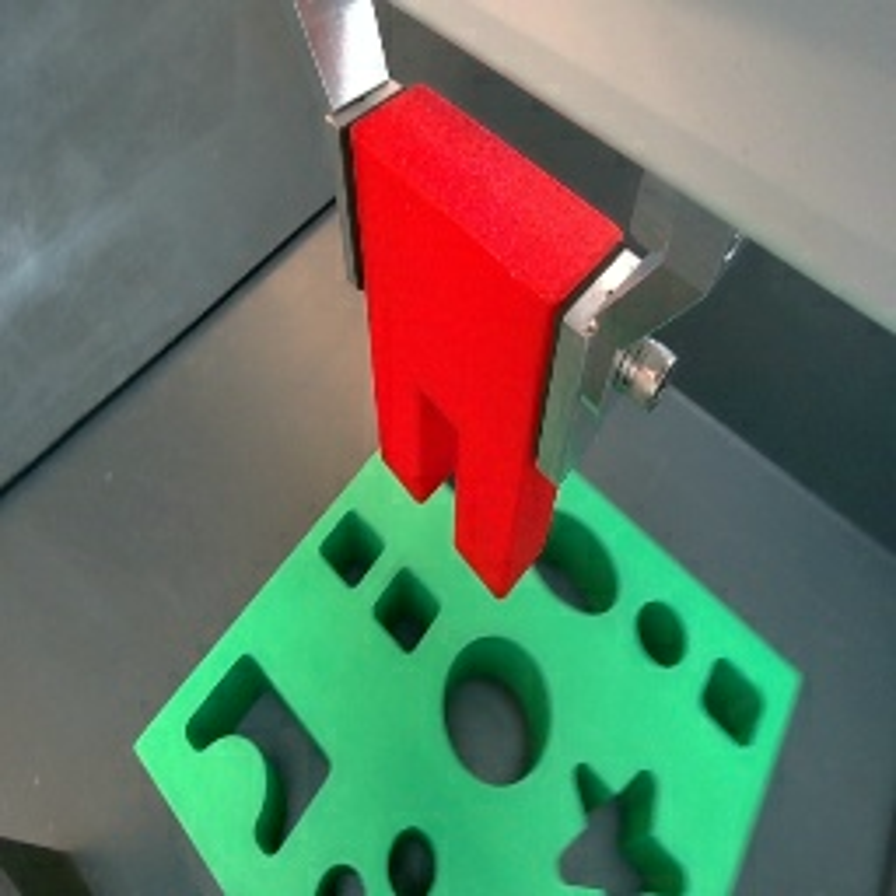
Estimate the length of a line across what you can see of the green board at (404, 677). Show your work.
Physical span ≈ 29.9 cm
Edge pixels: (190, 677), (796, 677)
Apparent span = 796 − 190 = 606 px
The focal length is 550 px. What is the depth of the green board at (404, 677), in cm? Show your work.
Distance from the camera = focal length × physical span ÷ apparent span = 550 × 29.9 ÷ 606 = 27.1 cm
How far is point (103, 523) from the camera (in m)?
0.344
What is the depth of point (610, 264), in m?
0.114
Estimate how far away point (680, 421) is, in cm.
39.9
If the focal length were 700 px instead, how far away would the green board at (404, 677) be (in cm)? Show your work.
Distance from the camera = focal length × physical span ÷ apparent span = 700 × 29.9 ÷ 606 = 34.5 cm
